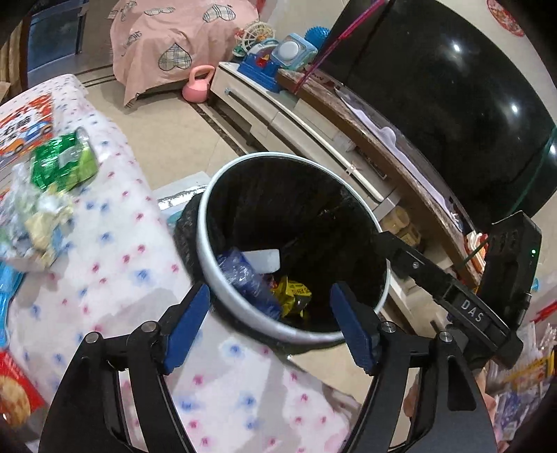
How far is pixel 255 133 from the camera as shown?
39.81 inches

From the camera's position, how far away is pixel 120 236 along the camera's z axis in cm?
14.8

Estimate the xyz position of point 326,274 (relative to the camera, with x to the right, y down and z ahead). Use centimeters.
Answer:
(8.2, 6.3, 28.6)

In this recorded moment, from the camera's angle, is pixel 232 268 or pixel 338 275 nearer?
pixel 232 268

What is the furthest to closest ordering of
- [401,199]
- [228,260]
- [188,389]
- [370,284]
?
[401,199], [228,260], [370,284], [188,389]

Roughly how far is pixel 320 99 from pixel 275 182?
0.671 meters

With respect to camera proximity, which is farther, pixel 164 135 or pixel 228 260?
pixel 164 135

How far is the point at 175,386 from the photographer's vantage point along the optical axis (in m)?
0.109

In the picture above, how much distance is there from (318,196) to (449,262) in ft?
2.623

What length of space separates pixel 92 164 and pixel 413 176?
2.889 ft

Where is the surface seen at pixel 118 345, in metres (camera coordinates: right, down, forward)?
(-0.060, 0.047, 0.061)

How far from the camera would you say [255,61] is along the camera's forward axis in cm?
85.8

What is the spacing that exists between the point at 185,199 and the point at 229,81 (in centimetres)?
87.3

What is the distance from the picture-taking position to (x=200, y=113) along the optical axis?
1.121 meters

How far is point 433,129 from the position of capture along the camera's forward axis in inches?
24.12

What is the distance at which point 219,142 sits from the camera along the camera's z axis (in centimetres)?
102.6

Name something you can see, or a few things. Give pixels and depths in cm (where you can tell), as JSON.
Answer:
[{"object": "crumpled pale wrapper", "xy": [38, 219]}, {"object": "green foil packet", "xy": [62, 163]}, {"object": "trash bin", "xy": [208, 272], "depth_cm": 14.4}, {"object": "crumpled blue snack bag", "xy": [247, 278], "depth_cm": 23.1}, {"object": "yellow wrapper", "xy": [292, 296], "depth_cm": 28.8}]

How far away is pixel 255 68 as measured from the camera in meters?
0.876
